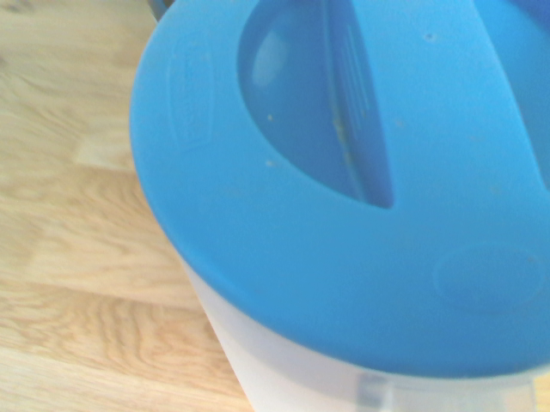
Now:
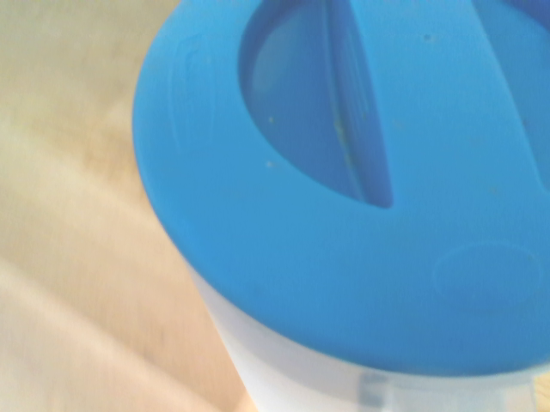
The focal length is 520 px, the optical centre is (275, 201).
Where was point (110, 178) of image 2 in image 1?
[61, 336]
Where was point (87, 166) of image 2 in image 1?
[27, 331]
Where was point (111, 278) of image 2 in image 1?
out of view
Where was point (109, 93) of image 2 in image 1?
[29, 226]
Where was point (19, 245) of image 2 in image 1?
out of view
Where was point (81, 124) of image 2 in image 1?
[4, 277]
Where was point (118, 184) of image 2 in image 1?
[74, 342]
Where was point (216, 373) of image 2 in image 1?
out of view
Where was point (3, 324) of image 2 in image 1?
out of view
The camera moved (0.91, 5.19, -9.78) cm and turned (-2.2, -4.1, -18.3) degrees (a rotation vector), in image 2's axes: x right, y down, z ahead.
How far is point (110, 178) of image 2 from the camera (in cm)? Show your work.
Match in image 1: (61, 336)
Lens distortion: small
With the camera's turn undone = (61, 336) rotated by (2.2, 4.1, 18.3) degrees = (77, 246)
Disparity in y = 246 - 178 = 68 px
Pixels from centre = 246 - 201 = 45 px
Depth = (focal length * move down - pixels from centre * move ahead) / disparity = (520 * 5.19 - 45 * (-9.78)) / 68 = (2698.8 - (-440.1)) / 68 = 3138.9 / 68 = 46.2 cm
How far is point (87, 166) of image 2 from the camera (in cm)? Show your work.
Match in image 1: (27, 331)
Lens distortion: small
With the camera's turn undone = (27, 331) rotated by (2.2, 4.1, 18.3) degrees = (48, 231)
Disparity in y = 231 - 166 = 65 px
Pixels from centre = 231 - 201 = 30 px
Depth = (focal length * move down - pixels from centre * move ahead) / disparity = (520 * 5.19 - 30 * (-9.78)) / 65 = (2698.8 - (-293.4)) / 65 = 2992.2 / 65 = 46.0 cm
